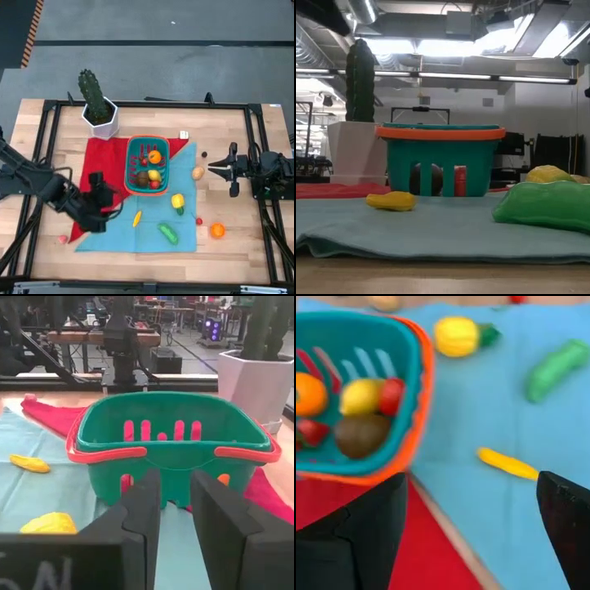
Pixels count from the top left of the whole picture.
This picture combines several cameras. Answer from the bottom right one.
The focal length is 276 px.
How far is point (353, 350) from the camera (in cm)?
30.8
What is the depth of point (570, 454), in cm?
28.2
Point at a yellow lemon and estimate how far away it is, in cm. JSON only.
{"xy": [358, 394], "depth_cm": 30.4}
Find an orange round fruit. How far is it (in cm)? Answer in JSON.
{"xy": [301, 394], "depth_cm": 31.1}
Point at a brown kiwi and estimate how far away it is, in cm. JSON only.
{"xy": [361, 435], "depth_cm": 27.7}
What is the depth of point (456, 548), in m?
0.262
